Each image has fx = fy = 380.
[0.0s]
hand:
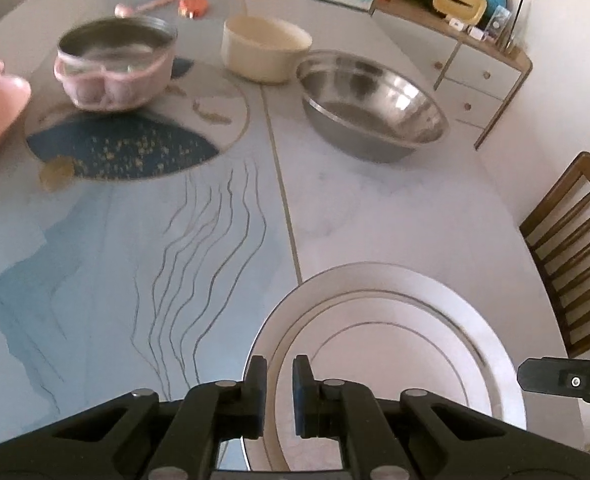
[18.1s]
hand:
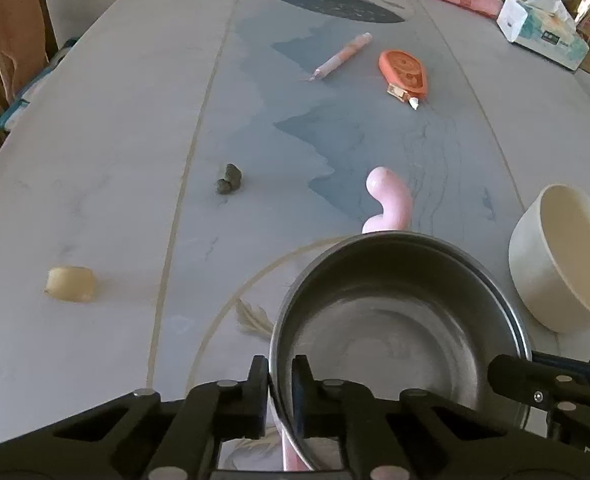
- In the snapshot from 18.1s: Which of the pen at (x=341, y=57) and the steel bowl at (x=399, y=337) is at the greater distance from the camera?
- the pen
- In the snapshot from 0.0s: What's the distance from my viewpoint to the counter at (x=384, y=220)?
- about 35 centimeters
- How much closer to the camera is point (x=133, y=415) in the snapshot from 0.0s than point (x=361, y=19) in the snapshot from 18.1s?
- 38 centimeters
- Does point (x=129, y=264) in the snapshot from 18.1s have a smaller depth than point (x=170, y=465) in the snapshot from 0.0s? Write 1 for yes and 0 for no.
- 0
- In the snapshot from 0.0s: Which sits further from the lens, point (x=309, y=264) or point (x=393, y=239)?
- point (x=393, y=239)
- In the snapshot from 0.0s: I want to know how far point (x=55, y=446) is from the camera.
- about 6 centimeters
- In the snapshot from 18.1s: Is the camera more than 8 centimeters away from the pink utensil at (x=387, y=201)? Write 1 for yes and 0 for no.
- 1
